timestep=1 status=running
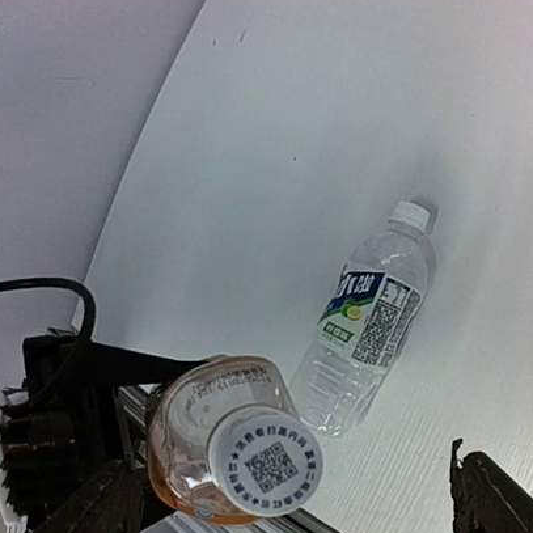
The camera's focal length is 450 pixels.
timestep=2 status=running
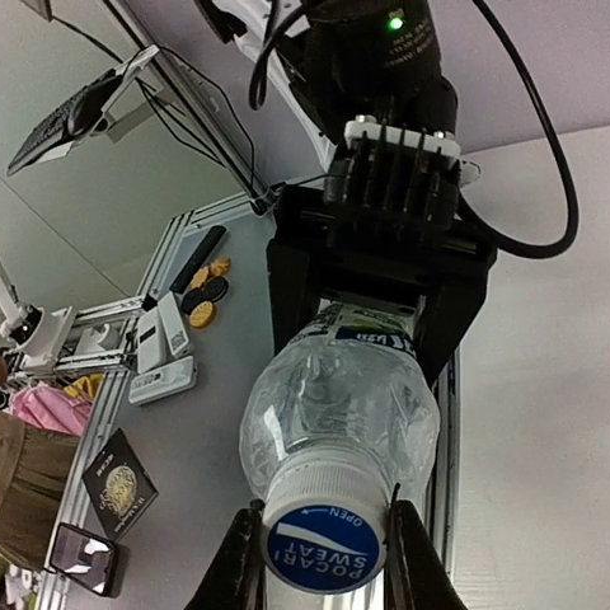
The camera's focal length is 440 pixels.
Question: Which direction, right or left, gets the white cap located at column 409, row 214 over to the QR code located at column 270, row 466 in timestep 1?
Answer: left

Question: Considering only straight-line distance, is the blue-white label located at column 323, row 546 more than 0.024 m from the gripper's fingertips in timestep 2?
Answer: no

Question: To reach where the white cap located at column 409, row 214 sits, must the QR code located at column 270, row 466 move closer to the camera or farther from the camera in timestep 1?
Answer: farther

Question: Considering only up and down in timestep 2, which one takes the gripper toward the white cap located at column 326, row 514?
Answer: up

